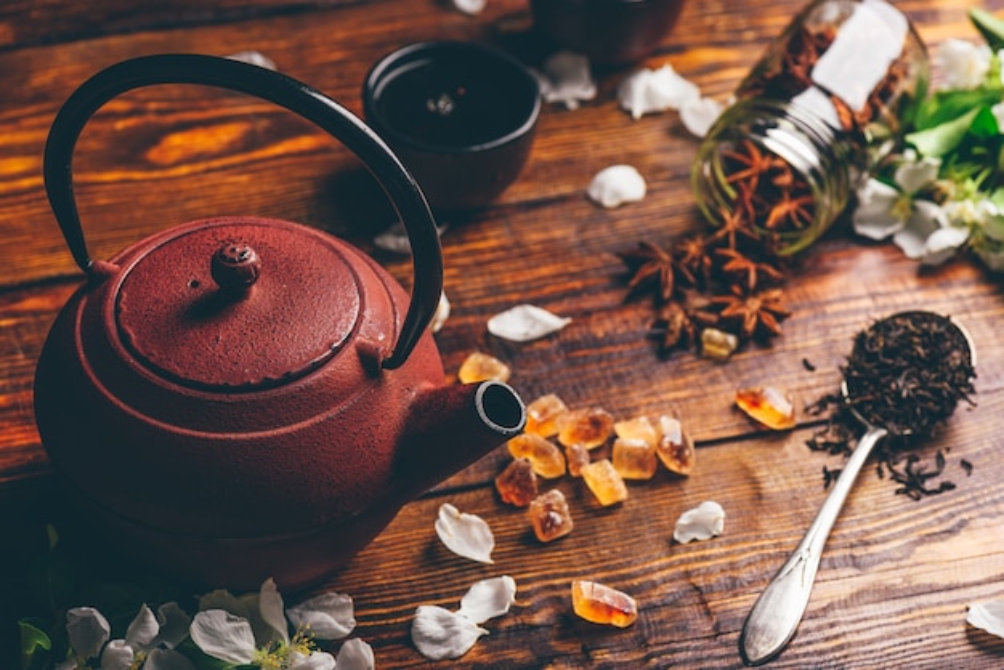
[request] Width of the red cast iron teapot please. I need it in inches. Answer in a sentence.
[reply] The width across the red cast iron teapot works out to 6.5 inches.
[request] Looking at this picture, how long is the teapot lid at pixel (239,302), in inches? Answer in a sentence.
[reply] Tip to tip, the teapot lid at pixel (239,302) measures about 2.9 inches.
[request] Need the amber sugar lump at pixel (538,454)'s length. I need it in inches. Answer in a sentence.
[reply] The longest side of the amber sugar lump at pixel (538,454) is approximately 0.9 inches.
[request] Measure the metal spoon at pixel (807,555) to the amber sugar lump at pixel (538,454), straight line. I need it in inches. Answer in a sentence.
[reply] The actual distance between the metal spoon at pixel (807,555) and the amber sugar lump at pixel (538,454) is close to 4.1 inches.
[request] Measure longest side of the star anise pod at pixel (753,310). I need it in inches. Answer in a sentence.
[reply] From one end to the other, the star anise pod at pixel (753,310) is roughly 1.2 inches.
[request] What's the grasp width for the dark ceramic bowl at pixel (454,117), in inches? Answer in a sentence.
[reply] Measured across, the dark ceramic bowl at pixel (454,117) comes to 2.8 inches.
[request] I want to know how far the dark ceramic bowl at pixel (454,117) is from the camera. I need it in inches. Answer in a sentence.
[reply] Seen from the camera, the dark ceramic bowl at pixel (454,117) lies at a depth of 26.9 inches.
